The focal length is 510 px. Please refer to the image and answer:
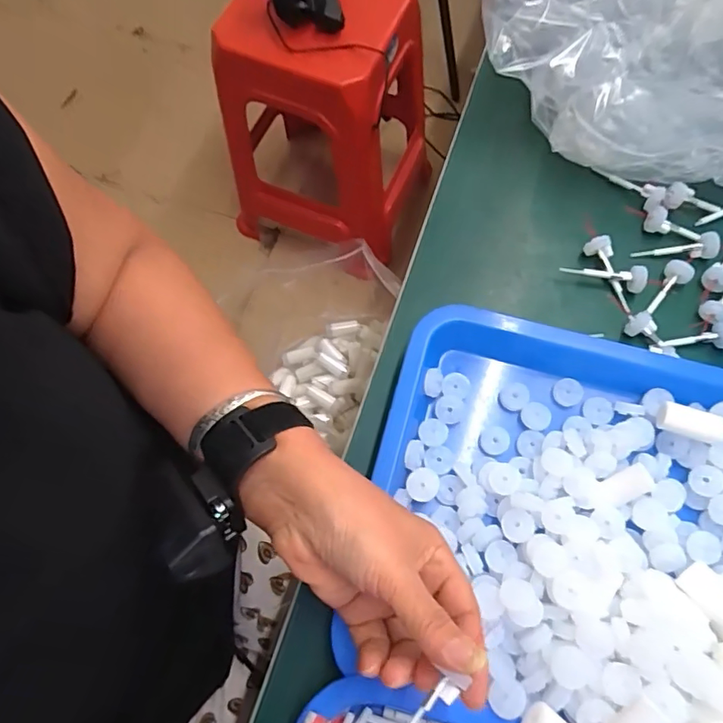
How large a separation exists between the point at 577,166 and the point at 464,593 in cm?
37.4

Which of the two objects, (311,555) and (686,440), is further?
(686,440)

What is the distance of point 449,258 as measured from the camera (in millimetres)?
438

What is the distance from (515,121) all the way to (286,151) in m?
1.11

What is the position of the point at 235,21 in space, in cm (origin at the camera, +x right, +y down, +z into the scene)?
(-20.4, -55.4, 89.0)

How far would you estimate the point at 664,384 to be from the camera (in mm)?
355

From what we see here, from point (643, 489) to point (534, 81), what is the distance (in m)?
0.34

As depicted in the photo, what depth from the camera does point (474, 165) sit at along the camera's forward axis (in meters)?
0.45

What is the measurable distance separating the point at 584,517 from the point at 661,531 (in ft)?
0.17

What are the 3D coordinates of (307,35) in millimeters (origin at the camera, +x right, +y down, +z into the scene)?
(-88, -542, 898)

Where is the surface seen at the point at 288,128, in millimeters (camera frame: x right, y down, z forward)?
(-184, -595, 1371)

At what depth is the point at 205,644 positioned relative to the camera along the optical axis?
405mm

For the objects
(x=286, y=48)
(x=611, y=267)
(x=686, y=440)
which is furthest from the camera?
(x=286, y=48)

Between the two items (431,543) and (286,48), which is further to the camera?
(286,48)

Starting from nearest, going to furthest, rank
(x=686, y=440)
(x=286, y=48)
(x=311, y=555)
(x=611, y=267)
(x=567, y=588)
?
(x=311, y=555), (x=567, y=588), (x=686, y=440), (x=611, y=267), (x=286, y=48)

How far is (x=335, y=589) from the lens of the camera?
27.1 cm

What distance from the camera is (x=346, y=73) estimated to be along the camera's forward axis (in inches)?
34.12

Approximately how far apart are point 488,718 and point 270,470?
0.19 meters

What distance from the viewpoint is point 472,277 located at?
0.43 meters

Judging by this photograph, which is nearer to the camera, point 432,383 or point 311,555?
point 311,555

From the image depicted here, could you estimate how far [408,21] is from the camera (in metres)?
1.02

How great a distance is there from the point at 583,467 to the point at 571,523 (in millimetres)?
38

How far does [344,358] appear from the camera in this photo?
73.7cm
